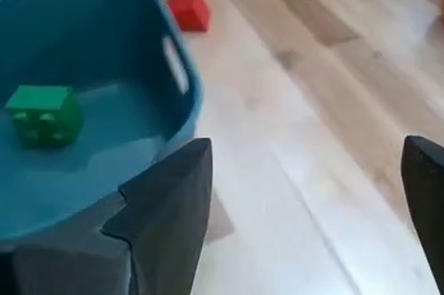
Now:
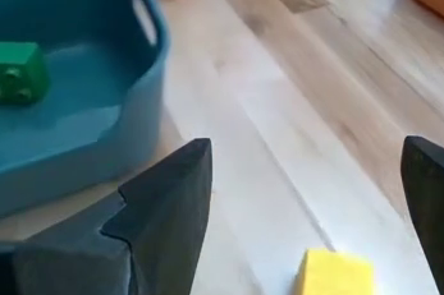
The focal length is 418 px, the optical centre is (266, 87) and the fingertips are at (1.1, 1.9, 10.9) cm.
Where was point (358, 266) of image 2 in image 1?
out of view
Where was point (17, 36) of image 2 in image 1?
[52, 77]
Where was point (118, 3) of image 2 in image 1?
[150, 44]
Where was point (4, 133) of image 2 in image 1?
[38, 176]
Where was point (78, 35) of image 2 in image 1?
[111, 75]
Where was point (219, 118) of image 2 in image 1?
[250, 161]
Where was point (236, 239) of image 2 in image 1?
[264, 291]
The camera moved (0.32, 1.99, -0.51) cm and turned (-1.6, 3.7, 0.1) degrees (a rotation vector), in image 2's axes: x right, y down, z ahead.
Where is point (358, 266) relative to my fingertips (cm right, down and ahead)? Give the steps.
In image 1: out of view, so can't triangulate
Depth ≈ 17.8 cm
Right of the camera = (x − centre x) × depth / focal length = (358 − 266) × 17.8 / 418 = 3.9 cm
Down from the camera = (y − centre y) × depth / focal length = (266 − 87) × 17.8 / 418 = 7.6 cm
Offset = (right, down, depth) − fingertips = (3.9, 7.6, 17.8) − (1.1, 1.9, 10.9) = (2.8, 5.7, 6.9) cm
Between the fingers? no
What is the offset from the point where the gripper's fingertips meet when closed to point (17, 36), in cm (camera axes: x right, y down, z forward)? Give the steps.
In image 1: (52, 77)
Lens distortion: small
Without the rotation = (52, 77) rotated by (1.6, -3.7, -0.1) degrees = (16, 65)
Shift in y = 65 − 36 = 29 px
Pixels from centre = 65 − 87 = -22 px
Depth = (focal length × move down − pixels from centre × move ahead) / shift = (418 × 1.99 − (-22) × (-0.51)) / 29 = (831.82 − 11.22) / 29 = 820.6 / 29 = 28.3 cm
Right of the camera = (x − centre x) × depth / focal length = (17 − 266) × 28.3 / 418 = -16.9 cm
Down from the camera = (y − centre y) × depth / focal length = (36 − 87) × 28.3 / 418 = -3.5 cm
Offset = (right, down, depth) − fingertips = (-16.9, -3.5, 28.3) − (1.1, 1.9, 10.9) = (-18.0, -5.4, 17.4) cm
Between the fingers? no
